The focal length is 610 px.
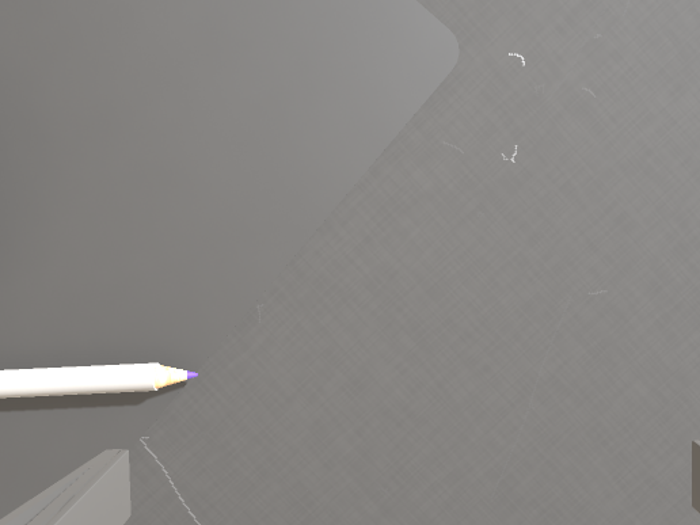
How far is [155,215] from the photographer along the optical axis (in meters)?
0.218

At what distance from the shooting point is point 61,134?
0.215 metres

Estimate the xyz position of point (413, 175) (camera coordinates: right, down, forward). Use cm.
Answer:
(2.2, -3.1, 21.5)

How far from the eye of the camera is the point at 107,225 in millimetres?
219

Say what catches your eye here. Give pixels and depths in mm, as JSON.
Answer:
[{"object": "pen", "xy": [33, 383], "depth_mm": 217}]

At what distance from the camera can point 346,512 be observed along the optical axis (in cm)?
23.1

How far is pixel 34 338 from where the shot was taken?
22.5 cm

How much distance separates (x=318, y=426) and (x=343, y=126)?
10.8 centimetres

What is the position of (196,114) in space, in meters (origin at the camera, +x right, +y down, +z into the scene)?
(-0.053, -0.051, 0.213)

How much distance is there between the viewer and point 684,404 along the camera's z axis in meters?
0.223

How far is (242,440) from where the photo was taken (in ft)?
0.750

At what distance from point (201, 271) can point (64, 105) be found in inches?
2.92

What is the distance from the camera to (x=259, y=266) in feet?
0.719
